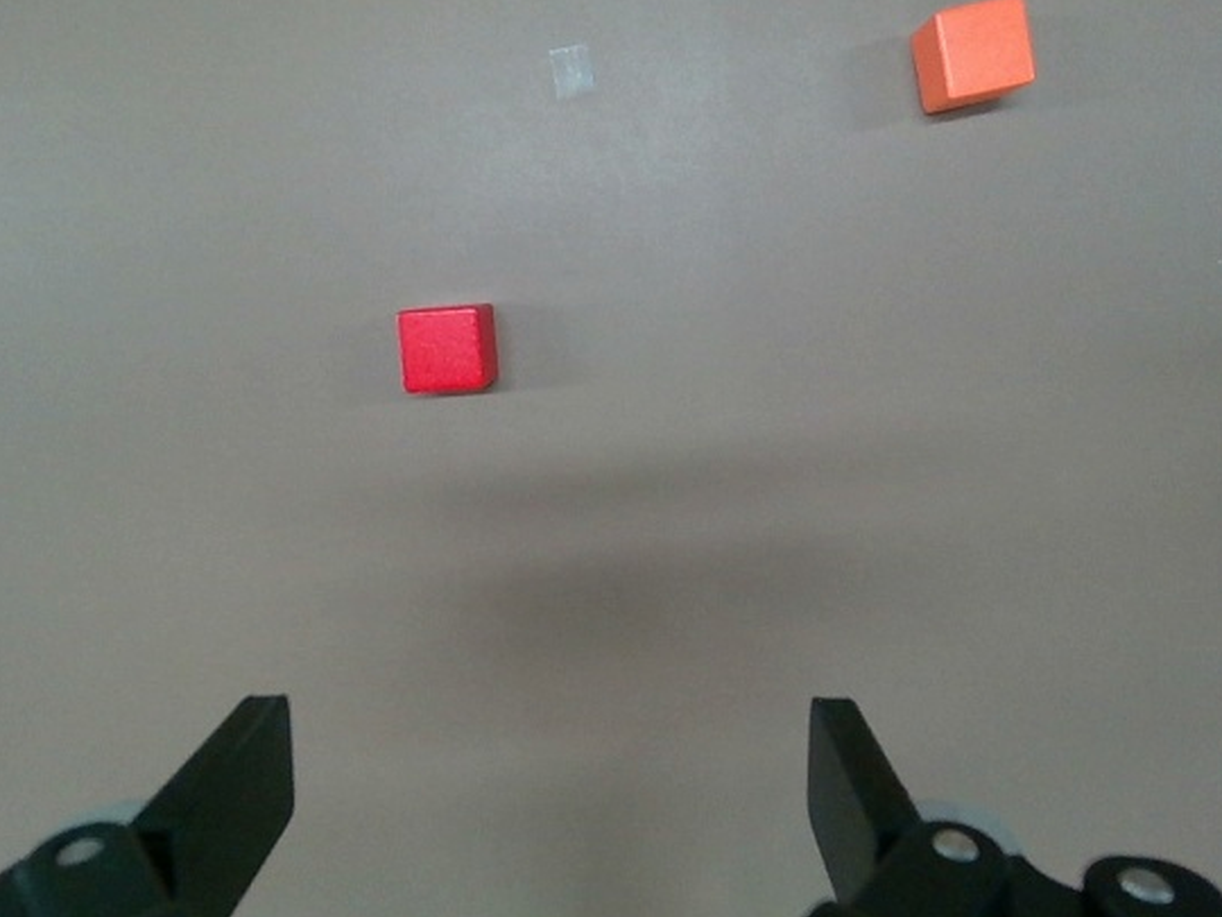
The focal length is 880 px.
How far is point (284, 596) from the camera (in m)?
0.60
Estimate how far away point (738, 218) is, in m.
0.55
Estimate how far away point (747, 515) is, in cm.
57.5
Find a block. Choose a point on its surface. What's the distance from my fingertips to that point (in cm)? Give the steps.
Where the fingertips would meet: pixel (554, 717), depth: about 16.4 cm
Block: pixel (971, 48), depth: about 49.2 cm
Ahead = object depth - fingertip depth = 49.2 - 16.4 = 32.8 cm
Right of the fingertips: about 21.5 cm
Down from the fingertips: about -25.3 cm
Distance = sqrt(ahead^2 + right^2 + down^2) = sqrt(32.8^2 + 21.5^2 + (-25.3)^2) = 46.7 cm
